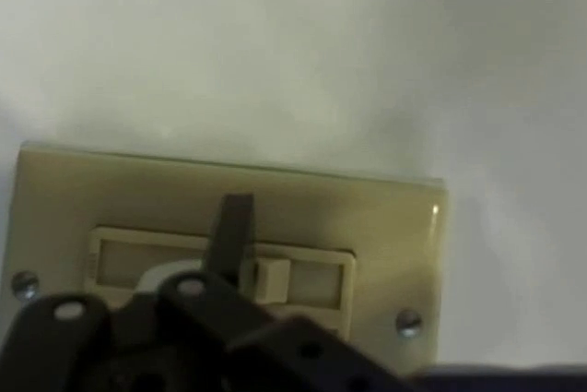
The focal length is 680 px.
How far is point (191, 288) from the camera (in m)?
0.114
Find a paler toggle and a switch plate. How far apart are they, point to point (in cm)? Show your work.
Paler toggle: pixel (273, 280), depth ≈ 17.2 cm
Switch plate: pixel (393, 218), depth ≈ 17.6 cm
Difference in the image plane ≈ 3.5 cm
Depth difference = 17.6 - 17.2 = 0.4 cm
Straight-line distance = √(difference in the image plane² + depth difference²) = √(3.5² + 0.4²) = 3.5 cm
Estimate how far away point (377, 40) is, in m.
0.214
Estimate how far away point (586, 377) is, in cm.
9.5
